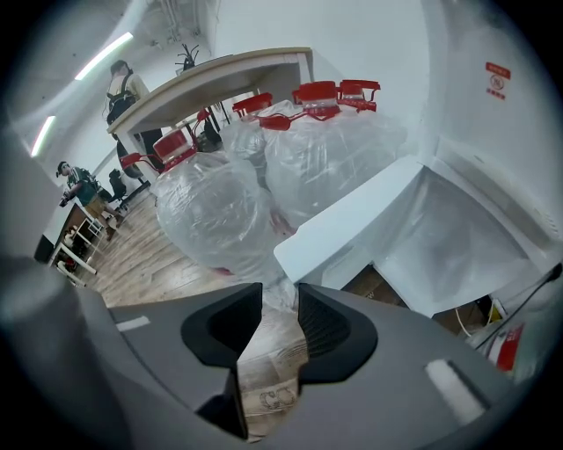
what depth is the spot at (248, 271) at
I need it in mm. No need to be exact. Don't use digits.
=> three hundred thirty-three millimetres
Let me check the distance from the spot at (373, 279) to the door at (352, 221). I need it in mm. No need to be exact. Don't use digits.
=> four hundred twelve millimetres
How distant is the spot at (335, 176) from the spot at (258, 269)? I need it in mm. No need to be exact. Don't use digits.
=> two hundred ninety-five millimetres
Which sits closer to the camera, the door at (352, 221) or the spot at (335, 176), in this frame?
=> the door at (352, 221)
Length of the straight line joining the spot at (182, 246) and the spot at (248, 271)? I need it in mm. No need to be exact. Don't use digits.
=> one hundred seventy-four millimetres
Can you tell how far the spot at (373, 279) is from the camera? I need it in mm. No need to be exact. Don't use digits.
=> three hundred seventy-four millimetres
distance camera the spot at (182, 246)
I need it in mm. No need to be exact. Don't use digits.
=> two hundred twenty millimetres
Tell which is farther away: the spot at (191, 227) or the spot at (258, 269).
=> the spot at (258, 269)
